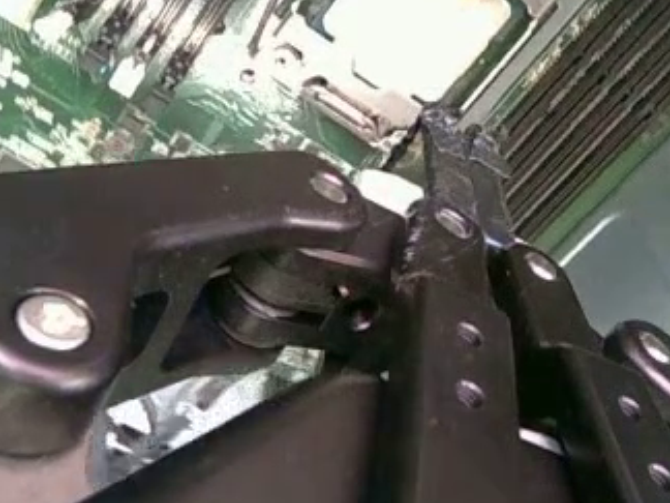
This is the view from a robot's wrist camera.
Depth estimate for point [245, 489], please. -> In this image, the depth of point [245, 489] is roughly 69 mm.
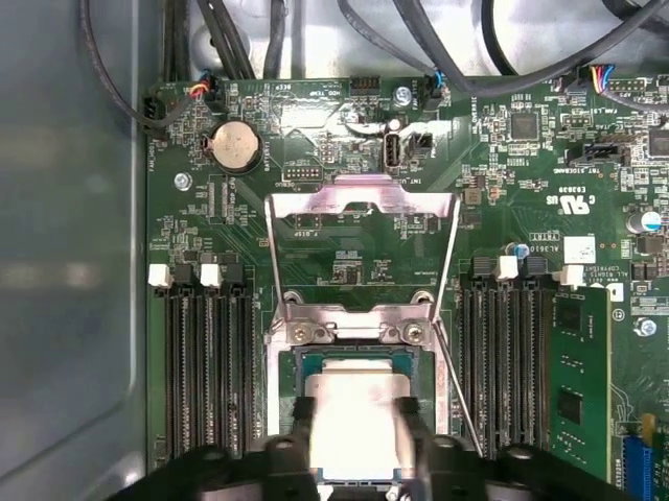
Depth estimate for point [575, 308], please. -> In this image, the depth of point [575, 308] is roughly 152 mm.
